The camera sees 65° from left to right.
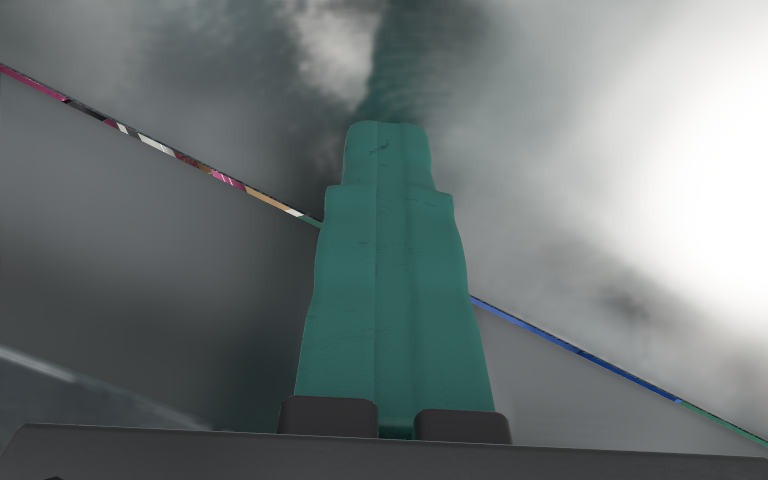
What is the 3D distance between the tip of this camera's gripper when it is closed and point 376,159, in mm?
25

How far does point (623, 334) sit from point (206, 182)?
14.4cm

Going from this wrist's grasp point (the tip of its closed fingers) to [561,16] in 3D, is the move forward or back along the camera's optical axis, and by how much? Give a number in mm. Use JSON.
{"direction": "back", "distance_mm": 20}

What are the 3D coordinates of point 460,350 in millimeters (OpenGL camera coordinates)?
(11, -16, -90)

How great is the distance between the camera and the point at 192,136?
0.540 feet

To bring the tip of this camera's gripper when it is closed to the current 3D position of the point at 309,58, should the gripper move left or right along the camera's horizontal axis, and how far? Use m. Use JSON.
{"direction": "left", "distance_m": 0.019}

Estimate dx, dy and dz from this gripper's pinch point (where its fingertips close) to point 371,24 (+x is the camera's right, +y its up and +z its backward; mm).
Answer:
(-4, 28, 19)

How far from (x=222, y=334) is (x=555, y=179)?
10.1 cm

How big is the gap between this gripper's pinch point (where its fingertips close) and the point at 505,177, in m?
0.035

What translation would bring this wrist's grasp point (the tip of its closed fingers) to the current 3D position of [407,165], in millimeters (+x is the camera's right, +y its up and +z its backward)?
(5, -7, 26)

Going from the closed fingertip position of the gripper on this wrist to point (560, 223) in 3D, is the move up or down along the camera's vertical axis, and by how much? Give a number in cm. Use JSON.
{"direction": "down", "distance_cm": 2.0}

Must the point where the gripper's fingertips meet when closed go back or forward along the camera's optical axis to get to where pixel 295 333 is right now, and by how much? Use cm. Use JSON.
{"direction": "back", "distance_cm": 2.6}

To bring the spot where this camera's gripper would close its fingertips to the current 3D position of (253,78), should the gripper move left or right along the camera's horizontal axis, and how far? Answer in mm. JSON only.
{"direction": "left", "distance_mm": 34}

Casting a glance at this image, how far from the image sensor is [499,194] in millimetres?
174

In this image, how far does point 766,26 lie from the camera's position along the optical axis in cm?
14.7

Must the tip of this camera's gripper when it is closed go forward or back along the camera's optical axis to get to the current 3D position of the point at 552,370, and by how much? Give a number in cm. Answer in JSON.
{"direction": "forward", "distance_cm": 2.5}

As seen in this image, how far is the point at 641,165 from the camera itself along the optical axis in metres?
0.169

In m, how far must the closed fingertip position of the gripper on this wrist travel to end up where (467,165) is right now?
0.023

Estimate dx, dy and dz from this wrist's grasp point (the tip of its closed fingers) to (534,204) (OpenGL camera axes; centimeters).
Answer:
(4.4, -1.4, -1.0)

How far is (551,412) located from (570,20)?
0.107 m
